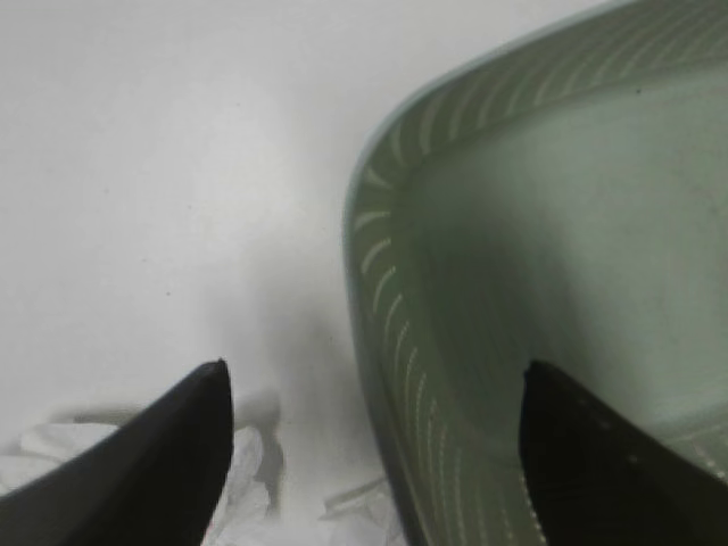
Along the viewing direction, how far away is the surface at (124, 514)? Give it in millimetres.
72mm
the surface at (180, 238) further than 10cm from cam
yes
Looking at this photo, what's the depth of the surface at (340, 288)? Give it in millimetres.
195mm
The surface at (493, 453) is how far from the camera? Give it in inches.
7.6in
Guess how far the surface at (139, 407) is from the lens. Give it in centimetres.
19.6cm
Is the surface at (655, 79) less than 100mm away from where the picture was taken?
no
